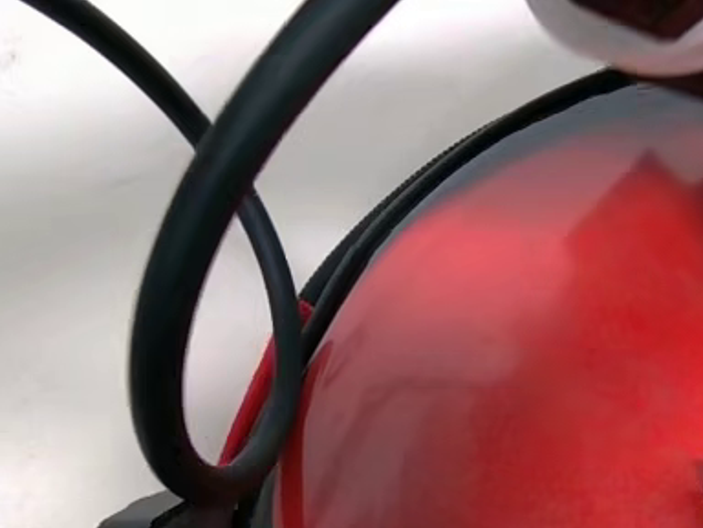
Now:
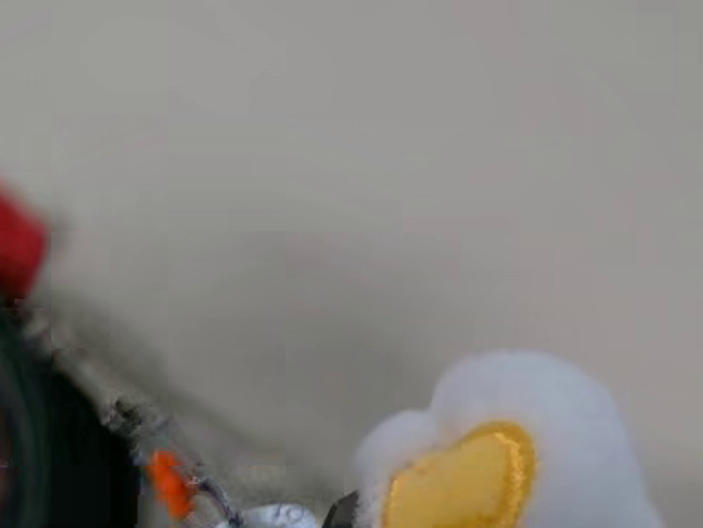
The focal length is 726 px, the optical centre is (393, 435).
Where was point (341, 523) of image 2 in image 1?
on the gripper
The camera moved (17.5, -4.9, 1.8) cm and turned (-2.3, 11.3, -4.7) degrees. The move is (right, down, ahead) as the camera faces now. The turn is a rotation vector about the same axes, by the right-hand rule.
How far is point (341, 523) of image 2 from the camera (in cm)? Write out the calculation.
In image 1: it moves with the camera, so can't triangulate
Estimated depth ≈ 8.1 cm
